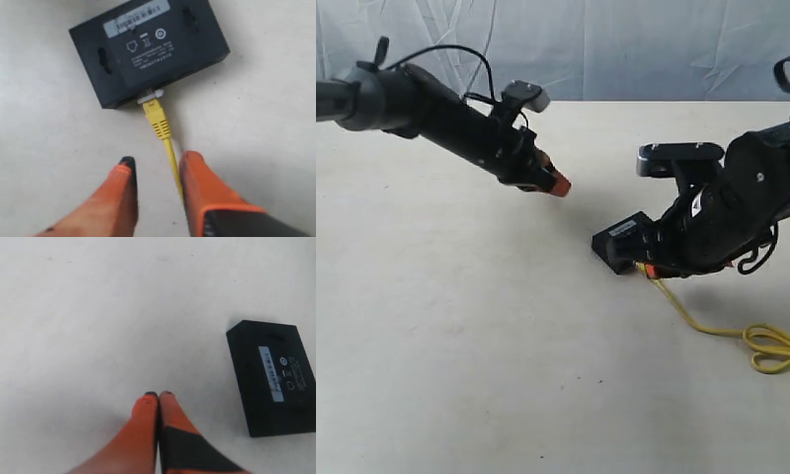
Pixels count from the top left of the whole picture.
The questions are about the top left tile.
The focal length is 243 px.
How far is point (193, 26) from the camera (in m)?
0.141
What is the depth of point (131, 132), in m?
0.170
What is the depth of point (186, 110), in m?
0.166
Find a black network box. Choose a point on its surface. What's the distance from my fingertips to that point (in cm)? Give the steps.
Where the fingertips would meet: at (160, 176), depth: about 12.0 cm
Black network box: at (148, 49), depth: about 14.4 cm
Forward = object depth - fingertip depth = 14.4 - 12.0 = 2.4 cm
Right of the fingertips: about -0.7 cm
Down from the fingertips: about -6.9 cm
Total distance = sqrt(forward^2 + right^2 + down^2) = sqrt(2.4^2 + (-0.7)^2 + (-6.9)^2) = 7.3 cm
